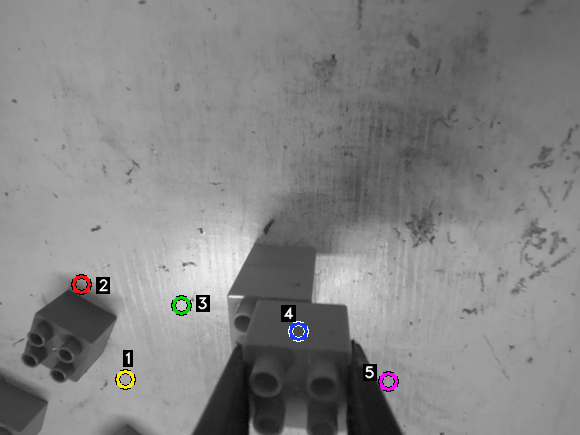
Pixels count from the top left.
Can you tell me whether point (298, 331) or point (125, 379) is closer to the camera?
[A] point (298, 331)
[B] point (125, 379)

A

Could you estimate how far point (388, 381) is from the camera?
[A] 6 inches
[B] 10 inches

A

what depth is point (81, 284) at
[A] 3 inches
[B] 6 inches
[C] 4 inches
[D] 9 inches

B

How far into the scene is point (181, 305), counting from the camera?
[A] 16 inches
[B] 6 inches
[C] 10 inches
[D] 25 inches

B

